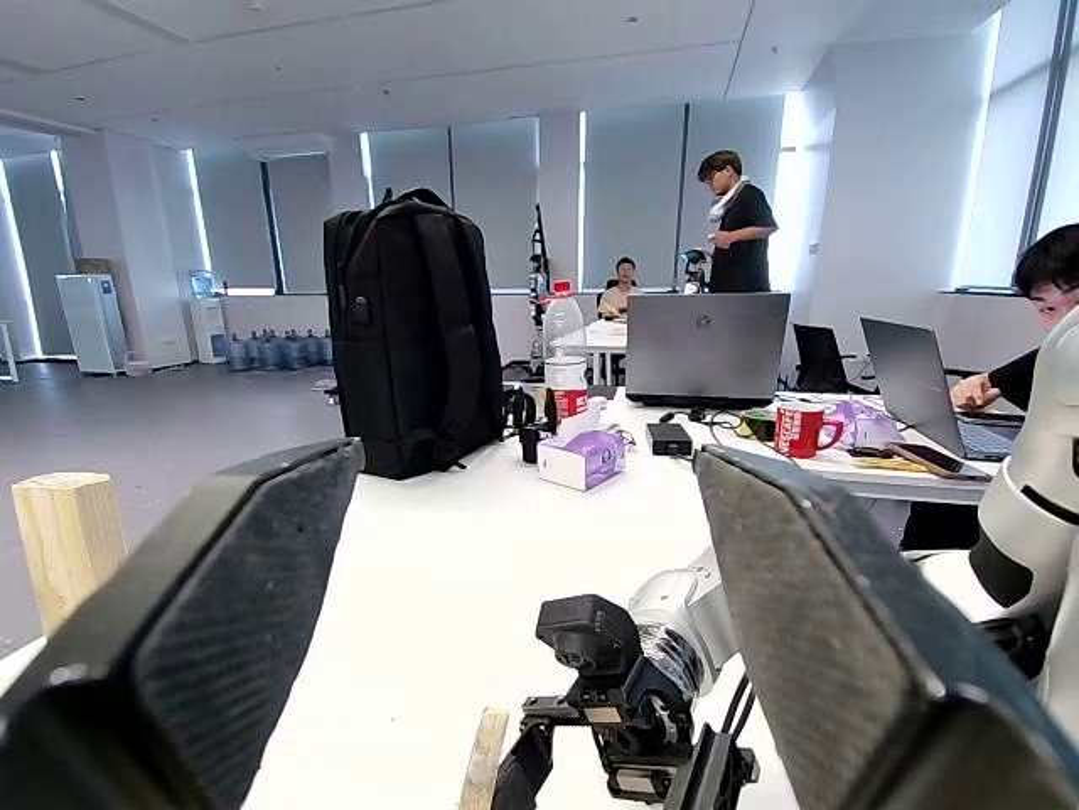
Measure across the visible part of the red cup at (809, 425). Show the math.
Real size ~ 9.3 cm
Opposite edges: (809, 404), (809, 458)
Apparent size = 458 - 404 = 54 px
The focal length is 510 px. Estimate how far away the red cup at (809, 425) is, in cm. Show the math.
Depth = focal length * real size / apparent size = 510 * 9.3 / 54 = 87.8 cm
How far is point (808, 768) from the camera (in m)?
0.06
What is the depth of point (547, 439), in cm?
80.1
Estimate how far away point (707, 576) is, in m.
0.32
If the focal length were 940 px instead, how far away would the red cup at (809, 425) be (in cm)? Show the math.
Depth = focal length * real size / apparent size = 940 * 9.3 / 54 = 161.9 cm
